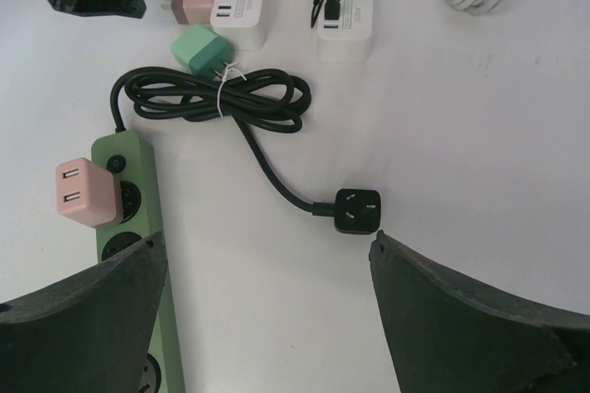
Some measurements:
If I want a cropped picture showing the adapter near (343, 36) without the plug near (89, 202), should I cut from the left or right side?
Left.
If a marble started at the green power strip and rolled straight toward the left edge of the photo, would it cross the photo's centre line?
No.
Sweeping your gaze down the frame from its upper edge, which would you notice first, the adapter or the green power strip?
The adapter.
When passing the green power strip over to the adapter, does the object travel rightward in the photo?
Yes.
Poking the plug so it moves away from the image's vertical centre line: right or left side?
Right.
